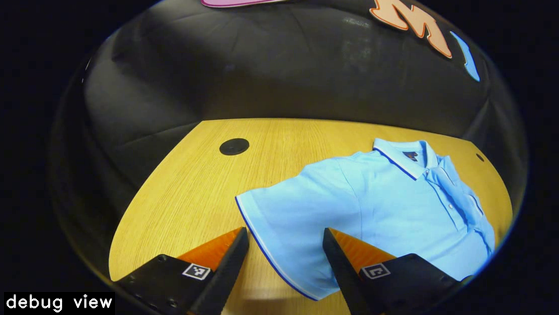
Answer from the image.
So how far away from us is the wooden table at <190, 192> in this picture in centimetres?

18.6 centimeters.

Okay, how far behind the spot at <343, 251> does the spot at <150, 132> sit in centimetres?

Looks like 34.0 centimeters.

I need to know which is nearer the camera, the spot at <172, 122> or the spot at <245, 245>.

The spot at <245, 245> is nearer.

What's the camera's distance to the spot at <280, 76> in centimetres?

That's 32.6 centimeters.

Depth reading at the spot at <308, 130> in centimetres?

34.3 centimeters from the camera.

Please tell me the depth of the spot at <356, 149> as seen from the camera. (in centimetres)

The camera is 27.4 centimeters from the spot at <356, 149>.

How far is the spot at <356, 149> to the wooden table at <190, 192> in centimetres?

Straight line: 28.4 centimeters.

